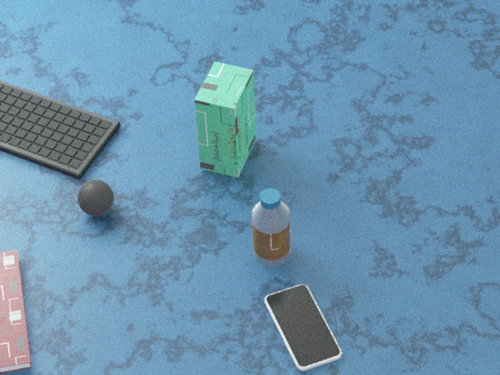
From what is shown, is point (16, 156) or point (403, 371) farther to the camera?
point (16, 156)

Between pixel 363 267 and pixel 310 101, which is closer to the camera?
pixel 363 267

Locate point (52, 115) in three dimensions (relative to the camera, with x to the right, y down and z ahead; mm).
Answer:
(-323, -118, 2429)

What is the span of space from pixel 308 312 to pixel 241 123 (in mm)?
325

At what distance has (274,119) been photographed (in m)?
2.43

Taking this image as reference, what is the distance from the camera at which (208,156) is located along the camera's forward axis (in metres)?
2.33

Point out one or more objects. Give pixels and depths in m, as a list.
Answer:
- box (226, 119): 2.253 m
- bottle (271, 229): 2.162 m

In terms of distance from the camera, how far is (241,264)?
7.321 feet

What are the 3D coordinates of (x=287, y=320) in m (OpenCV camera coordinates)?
(0.055, 0.193, 2.149)

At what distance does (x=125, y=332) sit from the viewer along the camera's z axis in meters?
2.15

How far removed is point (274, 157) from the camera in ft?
7.79

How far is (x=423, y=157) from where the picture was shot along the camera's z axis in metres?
2.36

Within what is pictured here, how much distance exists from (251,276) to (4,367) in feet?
1.27

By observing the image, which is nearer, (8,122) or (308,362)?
(308,362)

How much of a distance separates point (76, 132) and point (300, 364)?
576 millimetres

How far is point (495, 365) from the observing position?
6.879 ft

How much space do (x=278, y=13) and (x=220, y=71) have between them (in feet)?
1.16

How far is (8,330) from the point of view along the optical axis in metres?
2.15
